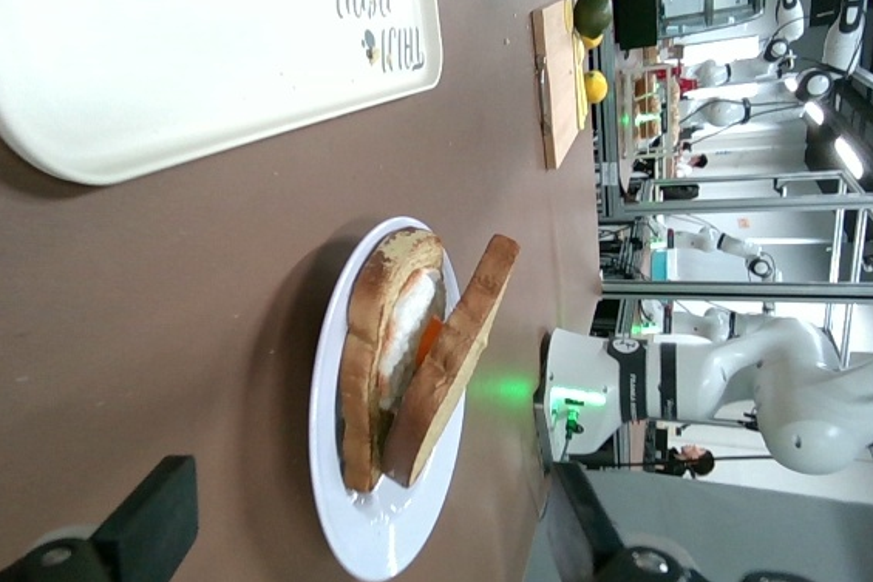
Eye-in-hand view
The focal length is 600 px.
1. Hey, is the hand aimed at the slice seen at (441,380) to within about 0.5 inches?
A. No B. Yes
A
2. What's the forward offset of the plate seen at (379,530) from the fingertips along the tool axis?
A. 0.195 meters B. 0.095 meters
A
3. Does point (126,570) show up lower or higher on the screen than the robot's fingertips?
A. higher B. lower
B
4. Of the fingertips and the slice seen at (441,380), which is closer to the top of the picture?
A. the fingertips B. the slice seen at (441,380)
B
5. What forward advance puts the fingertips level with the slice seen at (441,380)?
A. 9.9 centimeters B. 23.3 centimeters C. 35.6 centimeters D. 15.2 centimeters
D
